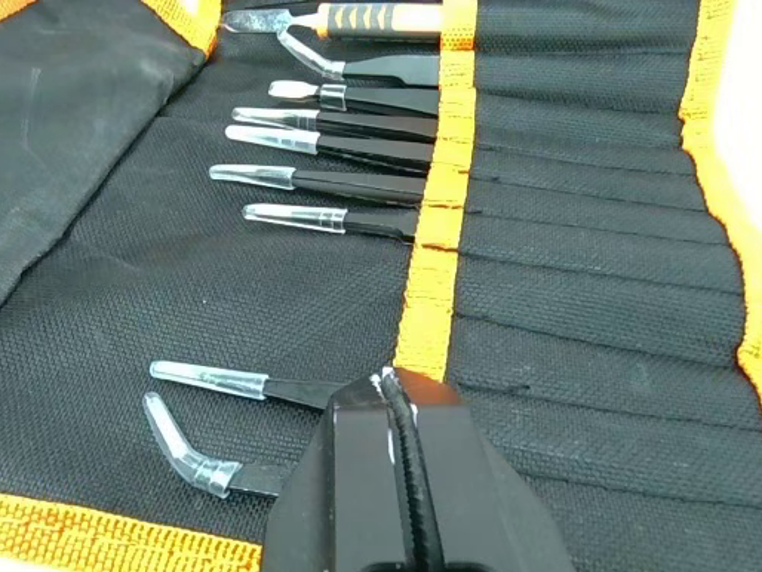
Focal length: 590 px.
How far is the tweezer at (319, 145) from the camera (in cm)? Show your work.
Physical span ≈ 5.8 cm
Opposite edges: (225, 134), (429, 159)
Span in the image = sqrt((429 - 225)^2 + (159 - 134)^2) = 206 px
Distance = focal length * physical span / span in the image = 590 * 5.8 / 206 = 16.6 cm
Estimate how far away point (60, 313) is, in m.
0.125
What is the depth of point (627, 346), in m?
0.118
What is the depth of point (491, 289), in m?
0.125
